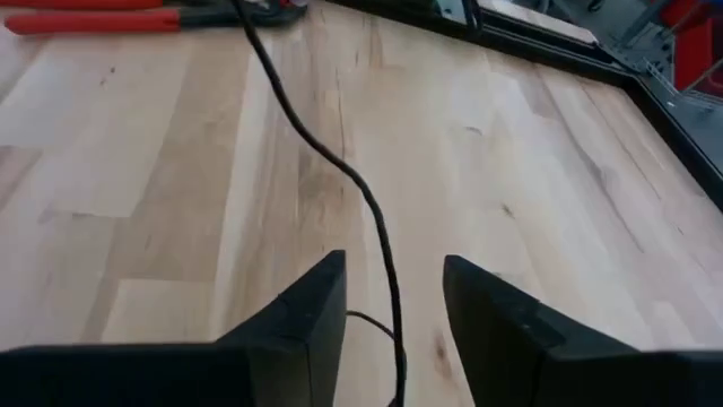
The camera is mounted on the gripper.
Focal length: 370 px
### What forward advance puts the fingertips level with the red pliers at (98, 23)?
19.9 centimetres

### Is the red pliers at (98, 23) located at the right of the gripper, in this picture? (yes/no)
no

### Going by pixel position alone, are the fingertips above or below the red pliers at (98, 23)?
below

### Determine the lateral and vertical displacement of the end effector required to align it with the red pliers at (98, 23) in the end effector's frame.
left 20.4 centimetres, then up 8.8 centimetres

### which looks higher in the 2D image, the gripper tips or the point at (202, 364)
the gripper tips

